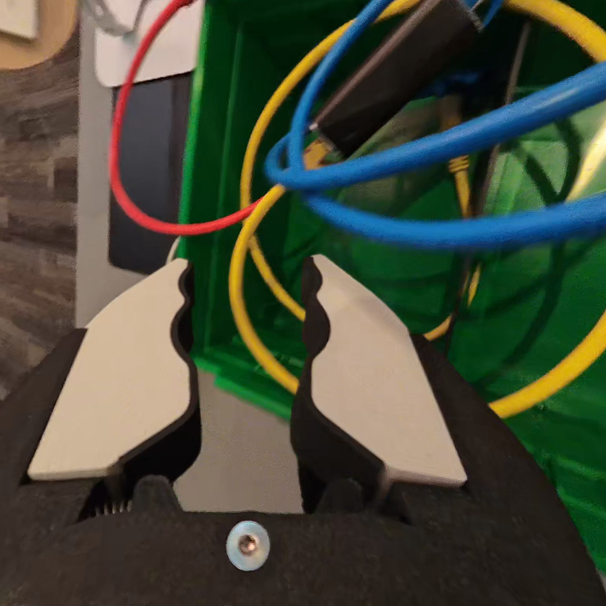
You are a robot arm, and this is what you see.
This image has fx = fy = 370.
the spot at pixel 160,299 z-depth: 0.098 meters.
direct distance the spot at pixel 259,294–the spot at pixel 12,144: 2.306 meters.
camera depth of the spot at pixel 259,294: 0.277 meters.
more remote of the spot at pixel 327,383 and the spot at pixel 57,89: The spot at pixel 57,89.
